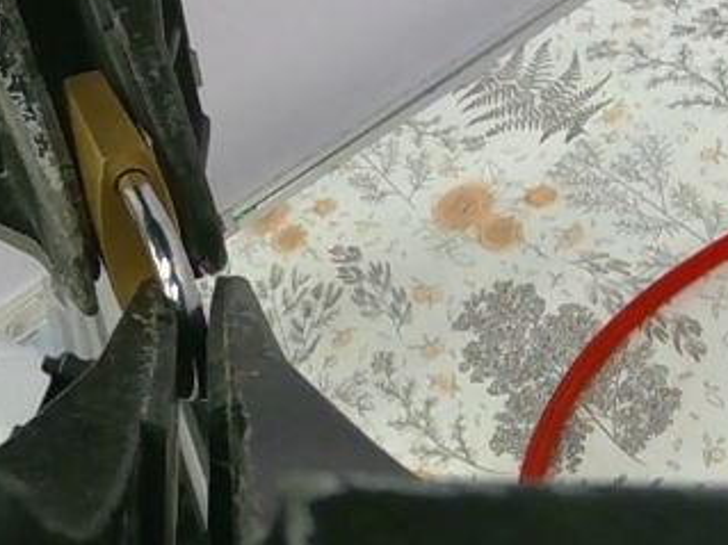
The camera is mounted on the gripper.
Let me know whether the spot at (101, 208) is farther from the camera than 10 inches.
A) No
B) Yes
A
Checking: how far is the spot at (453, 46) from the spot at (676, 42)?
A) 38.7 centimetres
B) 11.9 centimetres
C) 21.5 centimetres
C
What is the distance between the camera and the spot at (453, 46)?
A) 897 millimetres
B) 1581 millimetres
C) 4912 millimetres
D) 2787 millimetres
A
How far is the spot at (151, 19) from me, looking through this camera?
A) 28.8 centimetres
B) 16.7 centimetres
B
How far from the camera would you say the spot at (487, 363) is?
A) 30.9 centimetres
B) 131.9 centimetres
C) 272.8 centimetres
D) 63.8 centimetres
D
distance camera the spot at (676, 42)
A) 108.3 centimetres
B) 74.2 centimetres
B
